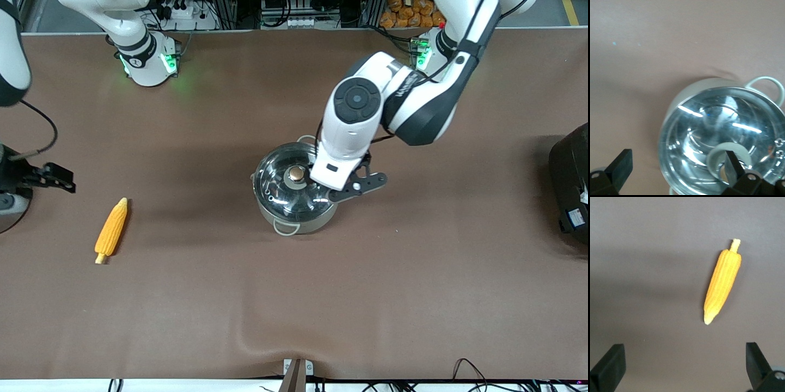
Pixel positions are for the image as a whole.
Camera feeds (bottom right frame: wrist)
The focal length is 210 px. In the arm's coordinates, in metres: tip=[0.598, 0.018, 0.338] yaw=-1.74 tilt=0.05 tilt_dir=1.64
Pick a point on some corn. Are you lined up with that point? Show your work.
Corn: at (723, 281)
Spot straight below the gripper: (700, 277)
Error right in the picture ≈ 0.052 m
Error up in the picture ≈ -0.002 m
Picture right, in the arm's axes = (cos(yaw), sin(yaw)) = (cos(-1.74), sin(-1.74)) = (-0.168, -0.986)
Picture up, in the arm's axes = (-sin(yaw), cos(yaw)) = (0.986, -0.168)
Move = error right × picture right + error up × picture up = 0.052 × (-0.168, -0.986) + (-0.002) × (0.986, -0.168) = (-0.011, -0.051) m
Target = tip + move = (0.598, 0.018) + (-0.011, -0.051) = (0.587, -0.033) m
Distance to move = √((-0.011)² + (-0.051)²) = 0.052 m
Lined up (within 0.02 m)? 0.052 ≥ 0.02, so no
